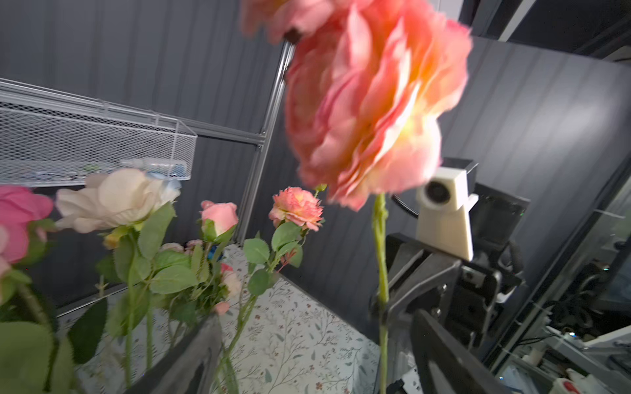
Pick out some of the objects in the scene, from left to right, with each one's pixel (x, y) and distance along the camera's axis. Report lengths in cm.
white artificial rose: [124, 196], 21.4 cm
white artificial rose: [230, 279], 72.0 cm

